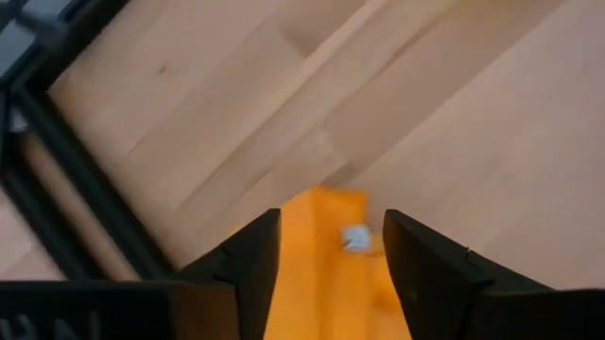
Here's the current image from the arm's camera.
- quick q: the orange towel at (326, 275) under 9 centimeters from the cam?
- no
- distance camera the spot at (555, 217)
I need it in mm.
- 204 millimeters
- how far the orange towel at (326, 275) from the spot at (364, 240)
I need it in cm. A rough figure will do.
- 4 centimeters
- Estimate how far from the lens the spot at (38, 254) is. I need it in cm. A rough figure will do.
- 25 centimeters
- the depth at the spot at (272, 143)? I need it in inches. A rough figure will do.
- 9 inches
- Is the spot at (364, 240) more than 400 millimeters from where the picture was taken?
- no
